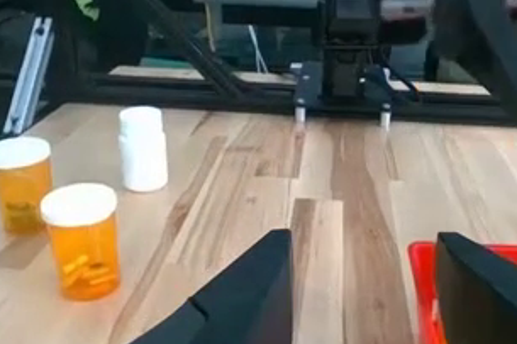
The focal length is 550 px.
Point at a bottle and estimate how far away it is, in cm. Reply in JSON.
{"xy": [143, 138], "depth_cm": 48.3}
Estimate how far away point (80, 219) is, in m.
0.336
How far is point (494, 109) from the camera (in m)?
0.725
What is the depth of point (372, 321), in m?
0.356
